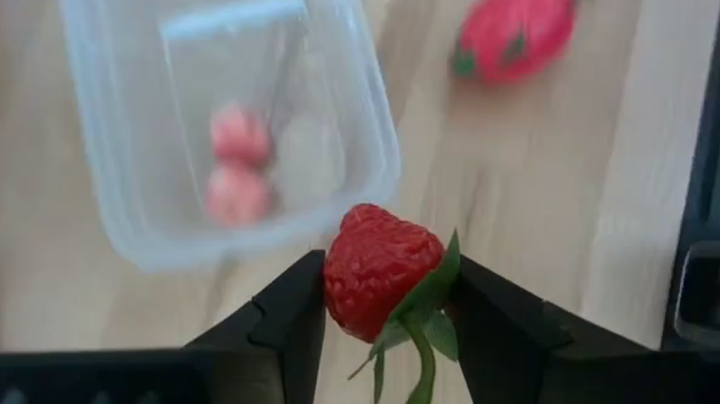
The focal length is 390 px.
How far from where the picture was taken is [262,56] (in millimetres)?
219

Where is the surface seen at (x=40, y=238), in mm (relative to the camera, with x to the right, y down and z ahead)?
(-169, 19, 203)

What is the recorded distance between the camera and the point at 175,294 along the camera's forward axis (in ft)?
0.657

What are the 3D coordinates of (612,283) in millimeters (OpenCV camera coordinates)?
(132, 42, 205)

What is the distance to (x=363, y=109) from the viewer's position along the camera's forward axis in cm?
21.6

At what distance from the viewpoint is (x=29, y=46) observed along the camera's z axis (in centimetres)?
21.8

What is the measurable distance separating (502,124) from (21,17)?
0.279m

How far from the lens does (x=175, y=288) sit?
201 mm

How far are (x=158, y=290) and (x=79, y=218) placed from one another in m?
0.058

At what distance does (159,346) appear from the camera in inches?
7.73

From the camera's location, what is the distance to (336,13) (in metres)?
0.224

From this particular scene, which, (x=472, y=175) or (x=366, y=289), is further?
(x=472, y=175)

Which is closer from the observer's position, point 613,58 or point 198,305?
point 198,305

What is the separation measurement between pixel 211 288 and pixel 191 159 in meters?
0.070

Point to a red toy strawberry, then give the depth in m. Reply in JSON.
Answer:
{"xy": [379, 273], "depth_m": 0.088}

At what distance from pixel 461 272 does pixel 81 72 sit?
23.7cm

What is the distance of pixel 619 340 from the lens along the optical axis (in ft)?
0.201

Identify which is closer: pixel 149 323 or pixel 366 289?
pixel 366 289
